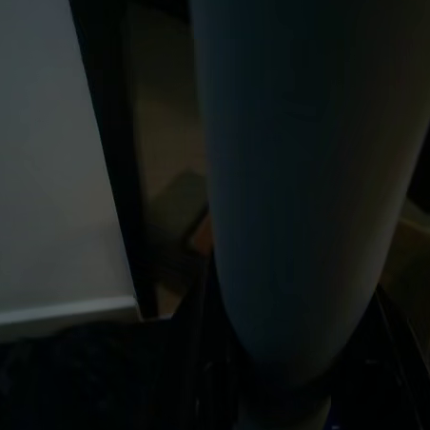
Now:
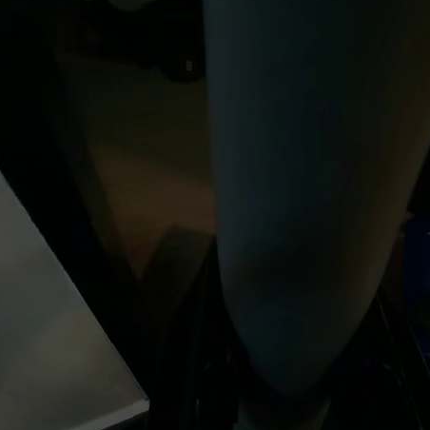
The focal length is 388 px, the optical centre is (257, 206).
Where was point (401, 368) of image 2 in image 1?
on the gripper
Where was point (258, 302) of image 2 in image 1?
on the gripper
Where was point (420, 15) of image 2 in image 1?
on the gripper
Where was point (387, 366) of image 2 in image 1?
on the gripper
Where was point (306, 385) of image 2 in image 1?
on the gripper
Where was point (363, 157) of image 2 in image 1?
on the gripper
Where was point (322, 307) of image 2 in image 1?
on the gripper
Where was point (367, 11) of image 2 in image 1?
on the gripper
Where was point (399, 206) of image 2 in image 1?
on the gripper
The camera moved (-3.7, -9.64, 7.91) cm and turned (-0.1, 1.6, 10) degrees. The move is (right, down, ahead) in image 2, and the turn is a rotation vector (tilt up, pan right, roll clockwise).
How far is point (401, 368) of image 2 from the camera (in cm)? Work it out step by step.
Match in image 1: it moves with the camera, so can't triangulate
Estimated depth ≈ 6.5 cm
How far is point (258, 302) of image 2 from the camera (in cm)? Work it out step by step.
Match in image 1: it moves with the camera, so can't triangulate
Estimated depth ≈ 6.1 cm
